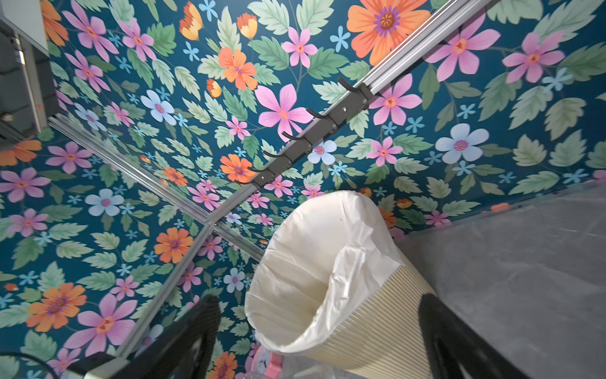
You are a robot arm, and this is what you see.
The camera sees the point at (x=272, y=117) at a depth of 19 in.
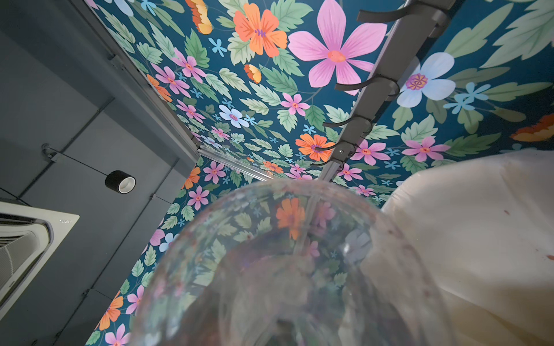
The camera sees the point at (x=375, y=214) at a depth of 4 in.
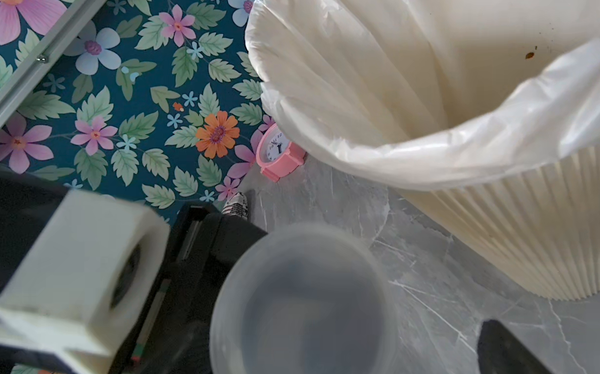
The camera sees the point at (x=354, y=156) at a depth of 4 in.
